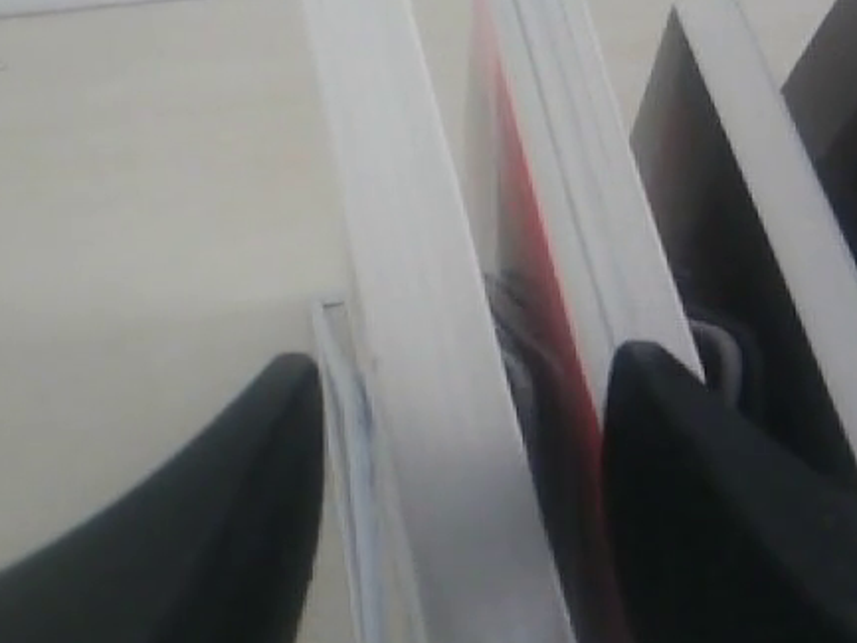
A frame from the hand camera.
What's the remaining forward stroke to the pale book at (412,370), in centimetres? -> Looks like 1.5 centimetres.
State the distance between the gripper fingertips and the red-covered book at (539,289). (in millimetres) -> That's about 37 millimetres.
